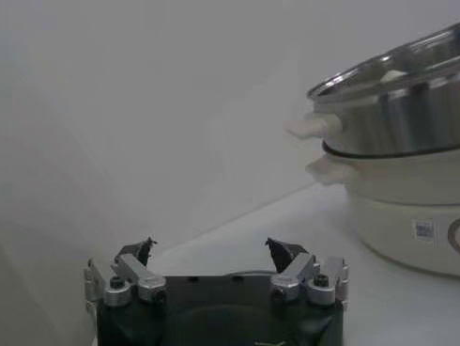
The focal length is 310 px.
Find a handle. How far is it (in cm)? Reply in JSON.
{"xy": [318, 125], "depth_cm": 33.6}
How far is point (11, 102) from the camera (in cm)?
59.7
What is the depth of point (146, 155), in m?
0.642
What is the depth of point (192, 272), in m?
0.558
